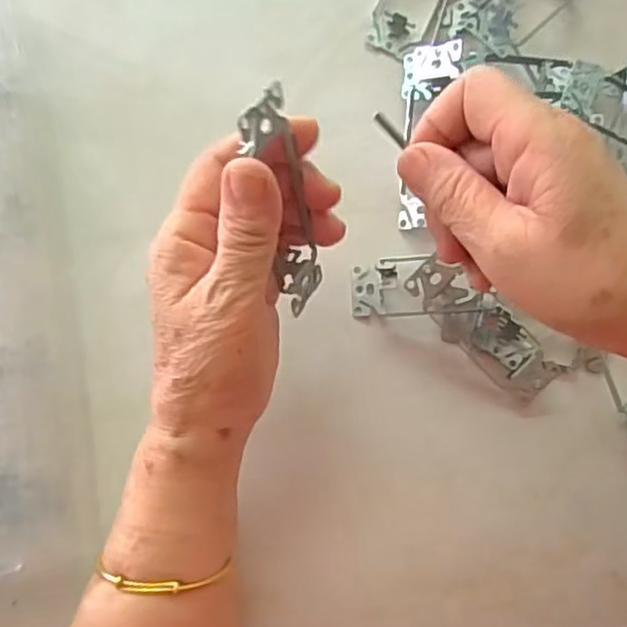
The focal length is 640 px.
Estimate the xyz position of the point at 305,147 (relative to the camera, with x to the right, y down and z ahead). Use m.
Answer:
(-0.001, -0.072, 0.317)

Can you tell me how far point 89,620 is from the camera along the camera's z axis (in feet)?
0.965

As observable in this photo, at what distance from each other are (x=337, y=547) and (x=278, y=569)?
36 mm

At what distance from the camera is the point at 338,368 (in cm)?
38.9

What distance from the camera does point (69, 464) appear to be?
1.220 ft

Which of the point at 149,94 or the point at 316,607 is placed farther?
the point at 149,94

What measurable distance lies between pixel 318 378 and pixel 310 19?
0.237 meters

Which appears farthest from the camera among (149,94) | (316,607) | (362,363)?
(149,94)

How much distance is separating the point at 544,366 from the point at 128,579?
26.1 cm

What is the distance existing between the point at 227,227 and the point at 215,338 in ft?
0.153

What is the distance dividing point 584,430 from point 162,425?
0.816 feet

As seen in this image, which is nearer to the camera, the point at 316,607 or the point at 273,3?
the point at 316,607

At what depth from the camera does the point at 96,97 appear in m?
0.442

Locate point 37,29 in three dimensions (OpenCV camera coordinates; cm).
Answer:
(-15.9, -16.0, 44.4)

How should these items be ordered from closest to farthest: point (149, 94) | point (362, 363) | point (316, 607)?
point (316, 607)
point (362, 363)
point (149, 94)

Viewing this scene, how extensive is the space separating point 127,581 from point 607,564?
27.7 cm

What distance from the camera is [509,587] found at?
1.154 feet

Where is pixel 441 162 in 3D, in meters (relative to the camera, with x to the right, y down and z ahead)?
(0.055, -0.060, 0.280)

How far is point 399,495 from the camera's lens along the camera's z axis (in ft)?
1.196

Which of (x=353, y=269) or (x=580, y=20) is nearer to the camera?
(x=353, y=269)

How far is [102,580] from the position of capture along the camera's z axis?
0.305m

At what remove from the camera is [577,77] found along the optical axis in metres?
0.405

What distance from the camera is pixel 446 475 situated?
0.368 meters
